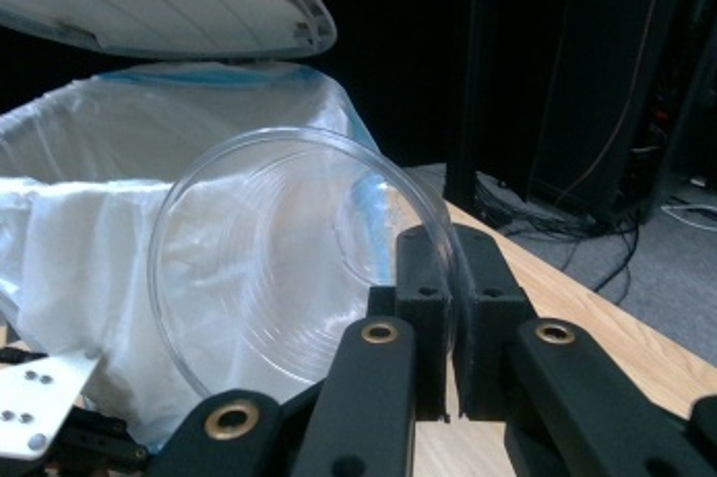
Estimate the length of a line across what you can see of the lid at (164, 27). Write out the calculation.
Real size ≈ 19.2 cm
Opposite edges: (11, 27), (333, 27)
Size in the image = 333 - 11 = 322 px
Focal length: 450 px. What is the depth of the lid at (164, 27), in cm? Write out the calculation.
Distance from the camera = focal length × real size / size in the image = 450 × 19.2 / 322 = 26.8 cm
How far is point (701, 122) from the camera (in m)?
1.626
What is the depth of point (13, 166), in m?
0.243
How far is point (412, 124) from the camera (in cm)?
163.8
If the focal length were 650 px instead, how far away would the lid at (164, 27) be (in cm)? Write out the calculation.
Distance from the camera = focal length × real size / size in the image = 650 × 19.2 / 322 = 38.8 cm
